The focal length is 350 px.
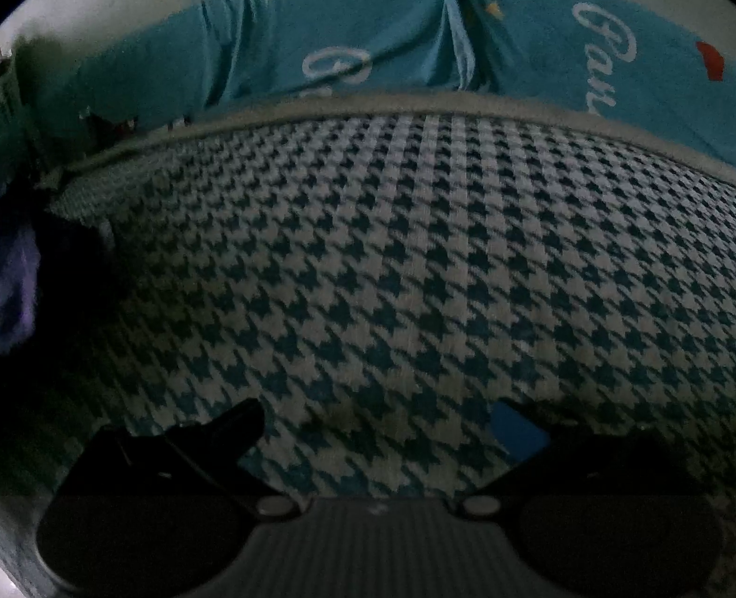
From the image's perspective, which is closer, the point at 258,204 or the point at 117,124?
the point at 258,204

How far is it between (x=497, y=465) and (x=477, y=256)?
0.385 feet

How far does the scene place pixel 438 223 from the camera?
216 mm

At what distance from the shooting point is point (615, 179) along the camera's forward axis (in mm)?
230

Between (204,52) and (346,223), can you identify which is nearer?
(346,223)

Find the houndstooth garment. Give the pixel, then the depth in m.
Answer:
(394,278), 0.197 m

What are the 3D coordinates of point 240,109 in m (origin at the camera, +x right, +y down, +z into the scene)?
(-0.142, -0.213, 0.332)

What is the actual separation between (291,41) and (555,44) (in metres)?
0.266

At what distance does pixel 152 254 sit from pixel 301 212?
12.5cm

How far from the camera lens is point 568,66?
9.53 inches

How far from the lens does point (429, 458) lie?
14.3 cm

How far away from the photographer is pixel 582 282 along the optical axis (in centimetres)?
18.1

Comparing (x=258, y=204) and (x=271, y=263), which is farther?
(x=258, y=204)

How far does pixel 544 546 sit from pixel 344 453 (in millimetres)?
117

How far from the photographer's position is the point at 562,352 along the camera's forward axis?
0.162 m

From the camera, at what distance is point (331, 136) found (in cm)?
28.8

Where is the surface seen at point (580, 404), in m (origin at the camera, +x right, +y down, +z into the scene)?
(0.106, 0.051, 0.145)

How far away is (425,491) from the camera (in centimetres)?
13.5
